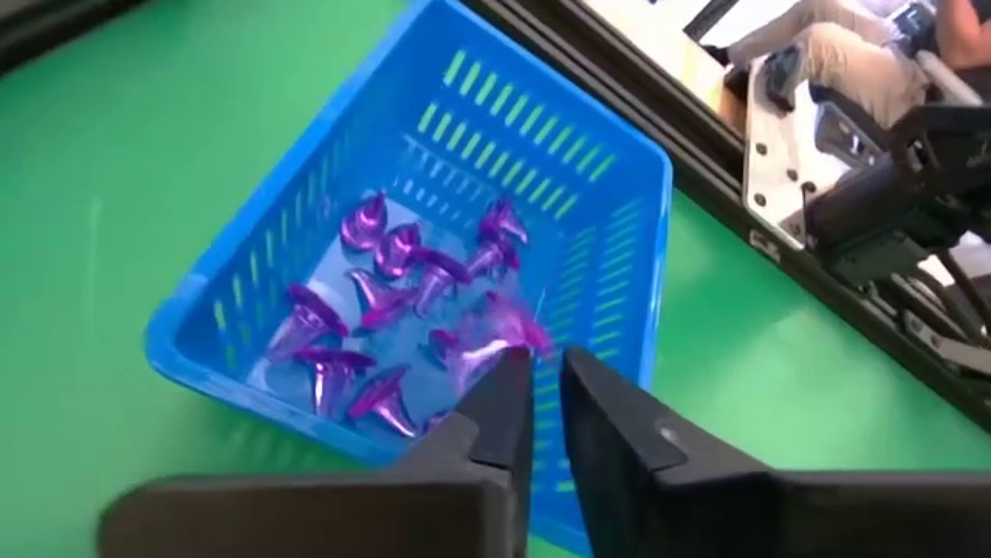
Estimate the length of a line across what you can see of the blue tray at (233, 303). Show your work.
Physical size ≈ 11.4 cm
Opposite edges: (272, 172), (657, 338)
Size in pixels = sqrt((657 - 272)^2 + (338 - 172)^2) = 419 px
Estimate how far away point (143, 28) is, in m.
0.17
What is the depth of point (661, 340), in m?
0.23
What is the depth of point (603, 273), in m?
0.19
